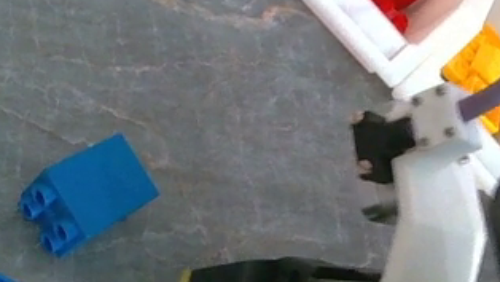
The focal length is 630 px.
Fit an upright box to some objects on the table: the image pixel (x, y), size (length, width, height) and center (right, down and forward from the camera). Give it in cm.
blue toy brick: [75, 199], [4.3, 3.2, 3.2], [-7.0, 2.5, 26.7] cm

